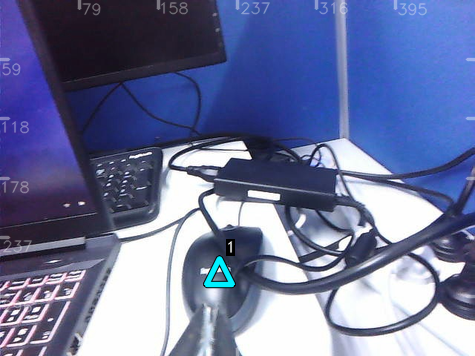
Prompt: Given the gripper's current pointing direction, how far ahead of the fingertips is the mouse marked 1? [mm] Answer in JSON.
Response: {"answer_mm": 101}

